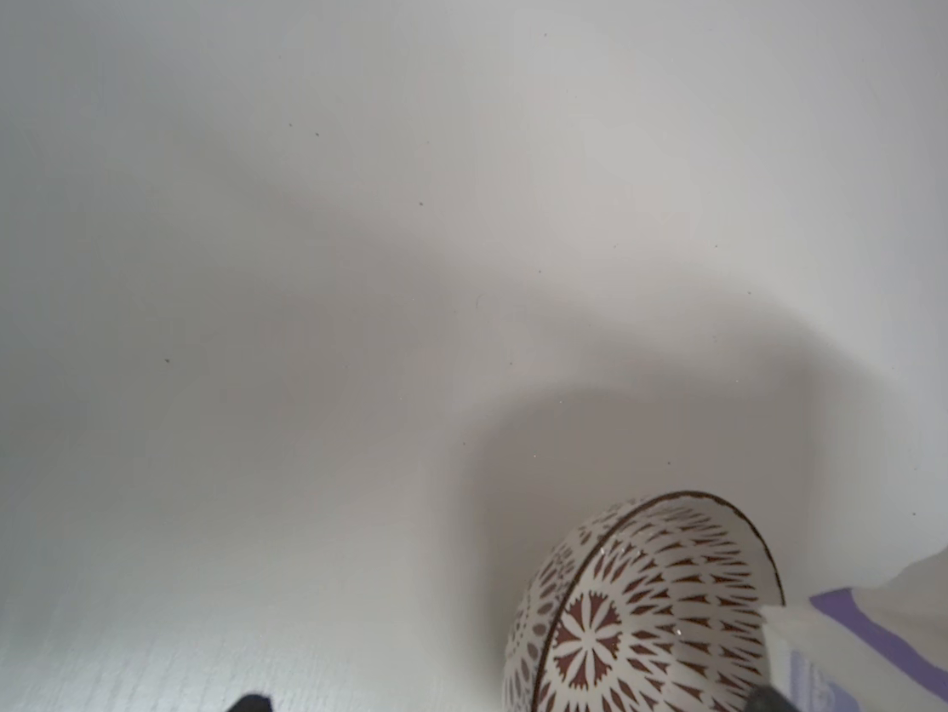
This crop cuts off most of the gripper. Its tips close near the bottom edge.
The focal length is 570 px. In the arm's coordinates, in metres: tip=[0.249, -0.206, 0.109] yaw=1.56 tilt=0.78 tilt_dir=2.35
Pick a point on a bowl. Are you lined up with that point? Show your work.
Bowl: pixel (637, 636)
Spot straight below the gripper: (337, 572)
Gap right in the picture ≈ 0.104 m
Gap up in the picture ≈ -0.033 m
Picture right, in the arm's axes = (cos(yaw), sin(yaw)) = (cos(1.56), sin(1.56)) = (0.011, 1.000)
Picture up, in the arm's axes = (-sin(yaw), cos(yaw)) = (-1.000, 0.011)
Move = gap right × picture right + gap up × picture up = 0.104 × (0.011, 1.000) + (-0.033) × (-1.000, 0.011) = (0.034, 0.104) m
Goal = tip + move = (0.249, -0.206) + (0.034, 0.104) = (0.283, -0.102) m
Distance to move = √(0.034² + 0.104²) = 0.109 m
Lined up (within 0.02 m)? 0.109 ≥ 0.02, so no
